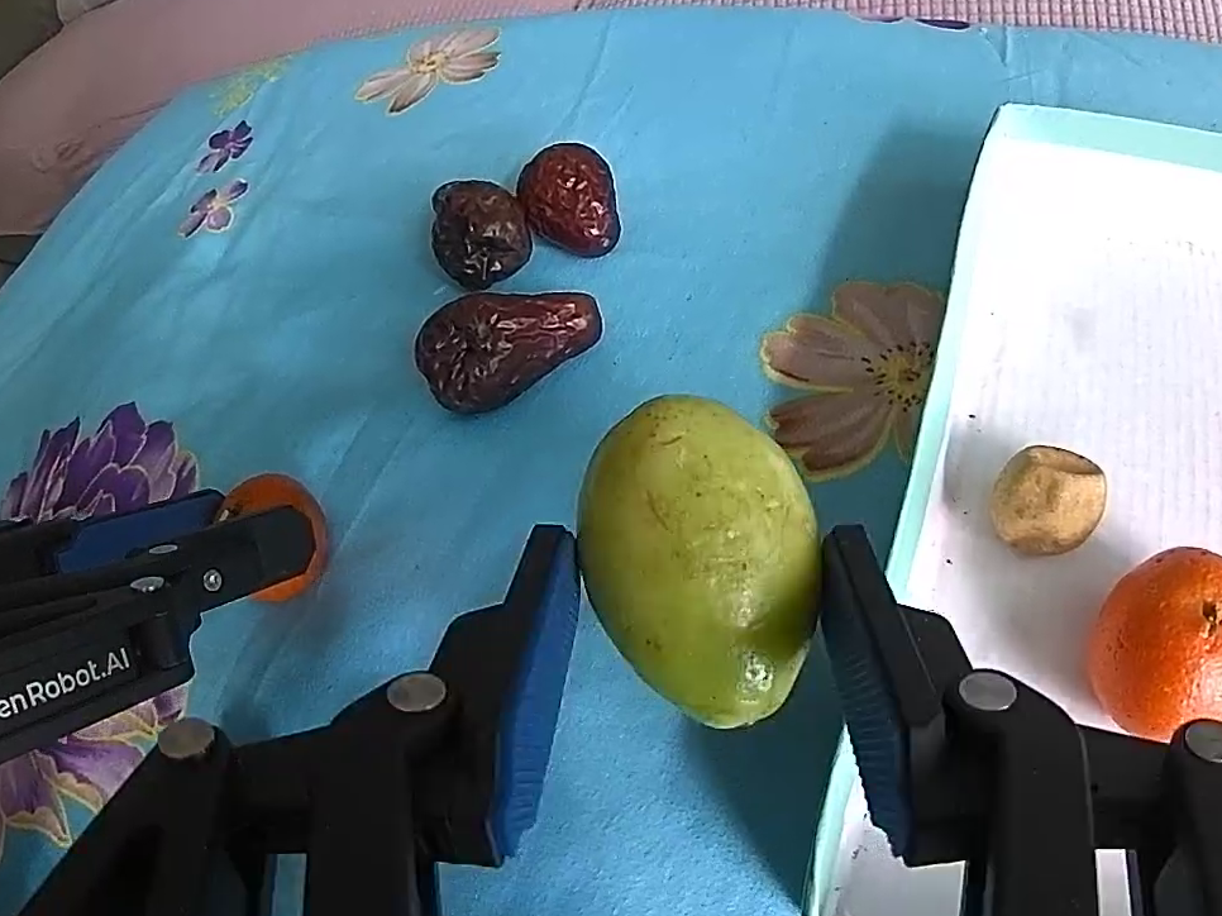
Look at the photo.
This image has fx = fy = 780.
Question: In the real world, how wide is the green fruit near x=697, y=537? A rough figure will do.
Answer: ~0.03 m.

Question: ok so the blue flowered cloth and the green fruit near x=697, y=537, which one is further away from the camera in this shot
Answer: The blue flowered cloth.

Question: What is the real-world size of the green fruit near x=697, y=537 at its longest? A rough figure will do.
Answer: ~0.05 m.

